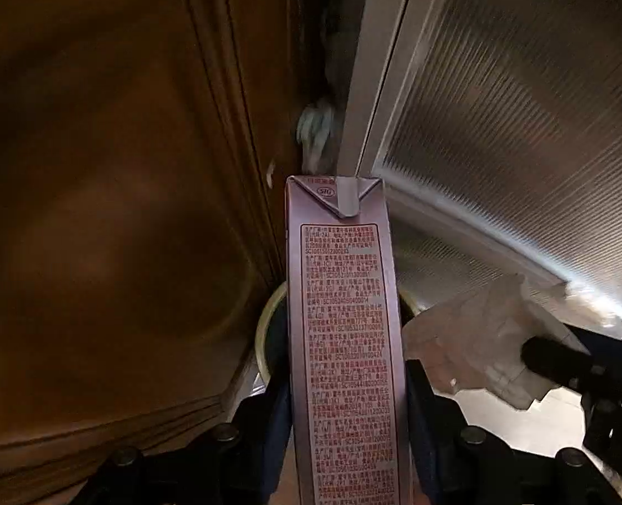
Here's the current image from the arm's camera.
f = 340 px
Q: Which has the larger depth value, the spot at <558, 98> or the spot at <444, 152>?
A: the spot at <444, 152>
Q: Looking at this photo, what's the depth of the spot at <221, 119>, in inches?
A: about 7.0 inches
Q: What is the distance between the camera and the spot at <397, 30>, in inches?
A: about 6.1 inches
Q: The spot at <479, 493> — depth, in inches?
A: about 1.9 inches
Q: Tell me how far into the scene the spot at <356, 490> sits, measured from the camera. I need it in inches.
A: about 3.4 inches
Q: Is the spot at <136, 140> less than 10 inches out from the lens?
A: yes
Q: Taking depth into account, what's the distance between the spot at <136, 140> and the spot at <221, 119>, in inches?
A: about 2.6 inches
